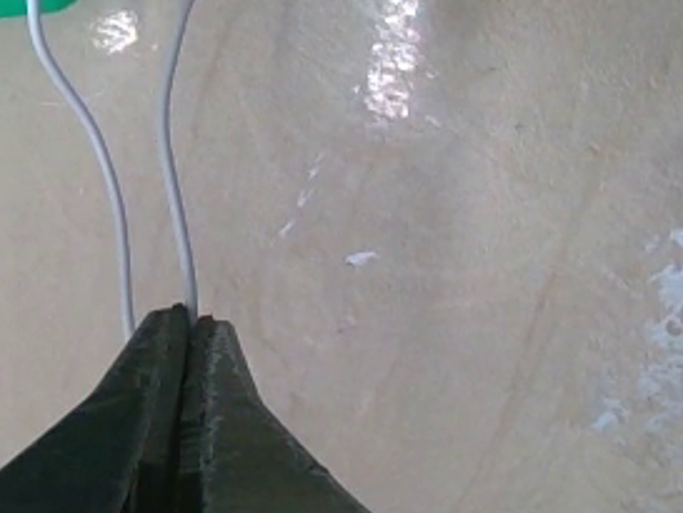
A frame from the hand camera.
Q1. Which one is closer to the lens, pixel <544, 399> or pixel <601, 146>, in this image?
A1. Pixel <601, 146>.

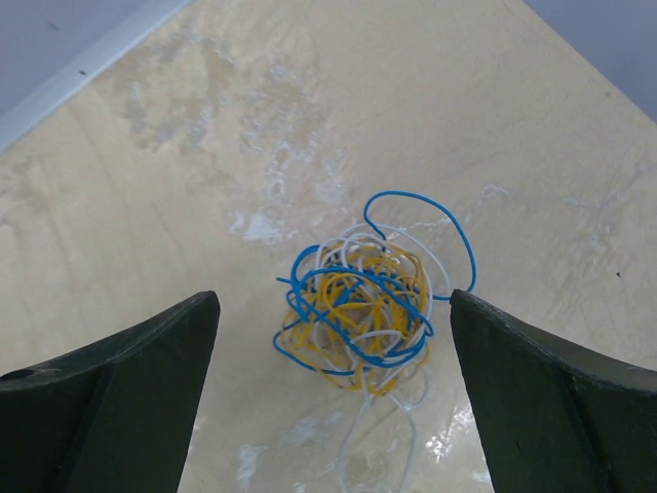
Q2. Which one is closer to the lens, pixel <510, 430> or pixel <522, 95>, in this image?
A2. Pixel <510, 430>.

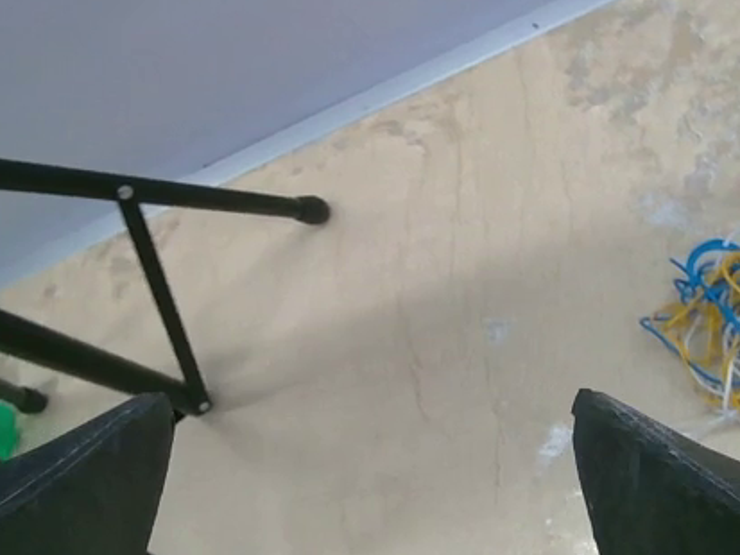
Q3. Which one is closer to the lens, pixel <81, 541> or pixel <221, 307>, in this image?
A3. Pixel <81, 541>.

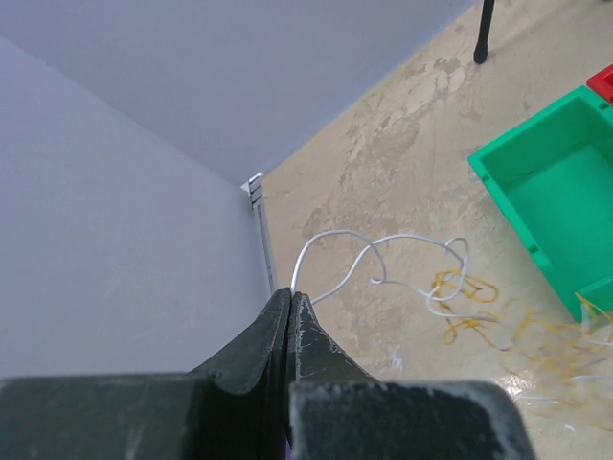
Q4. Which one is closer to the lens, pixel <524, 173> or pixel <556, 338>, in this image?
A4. Pixel <556, 338>.

